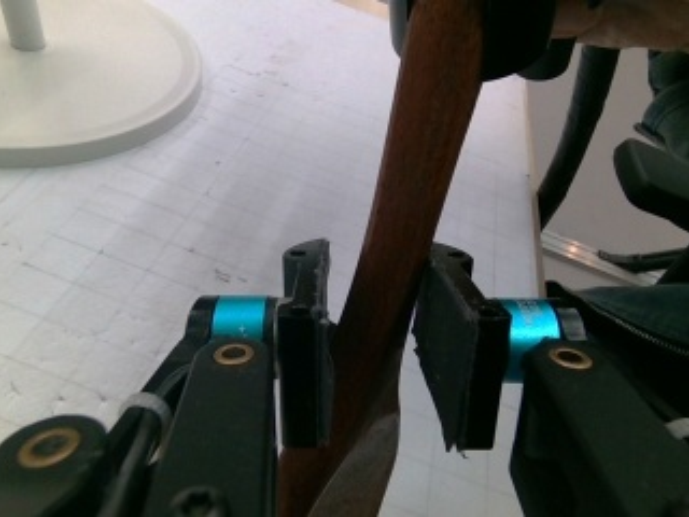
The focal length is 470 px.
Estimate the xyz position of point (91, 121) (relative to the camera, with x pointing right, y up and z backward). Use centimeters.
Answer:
(-13.9, 7.5, -24.8)

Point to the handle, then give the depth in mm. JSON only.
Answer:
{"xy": [410, 203], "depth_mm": 91}

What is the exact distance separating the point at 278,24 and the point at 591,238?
4.604ft

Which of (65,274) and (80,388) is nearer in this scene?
(80,388)

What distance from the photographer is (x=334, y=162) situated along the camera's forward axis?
0.989ft

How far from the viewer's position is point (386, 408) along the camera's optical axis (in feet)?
0.364

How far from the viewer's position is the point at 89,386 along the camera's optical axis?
0.170 metres

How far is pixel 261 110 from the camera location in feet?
1.041

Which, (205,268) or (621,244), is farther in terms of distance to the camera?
(621,244)

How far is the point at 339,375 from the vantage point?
9.8cm

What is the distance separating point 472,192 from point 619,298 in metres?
0.138

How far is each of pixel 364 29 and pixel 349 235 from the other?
292mm

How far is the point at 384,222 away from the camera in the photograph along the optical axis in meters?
0.093

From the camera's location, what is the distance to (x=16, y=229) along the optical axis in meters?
0.205

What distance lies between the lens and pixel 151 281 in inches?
8.15

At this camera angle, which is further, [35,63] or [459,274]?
[35,63]

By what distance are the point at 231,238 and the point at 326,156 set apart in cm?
9.8

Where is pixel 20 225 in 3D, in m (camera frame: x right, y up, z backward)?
(-0.149, 0.015, -0.207)
